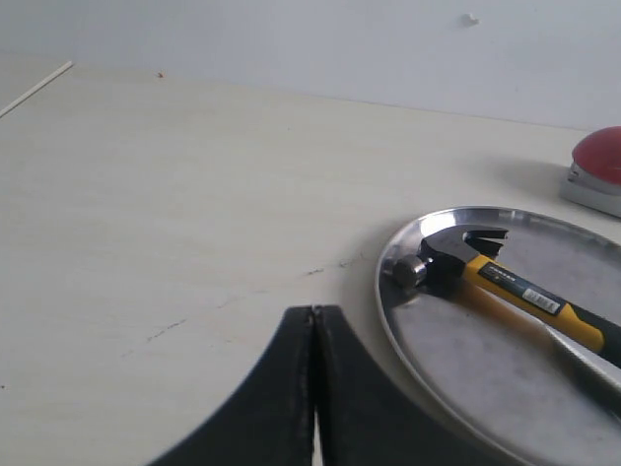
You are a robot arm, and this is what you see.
Tell me the distance from the viewpoint to the point at x=510, y=79. Answer in a sentence. Answer: The point at x=510, y=79 sits about 62.9cm away.
Which has the larger distance to the camera, the point at x=542, y=133 or the hammer located at x=492, y=278? Answer in a sentence. If something is missing from the image, reply "n/a". Answer: The point at x=542, y=133 is further away.
Point to the button, then give the depth in centimetres. If something is missing from the image, reply "n/a". Answer: x=602, y=161, 48.9cm
Of the two, the point at x=552, y=250 and the point at x=530, y=413, which is closest to the camera? Tell me briefly. Answer: the point at x=530, y=413
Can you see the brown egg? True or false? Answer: false
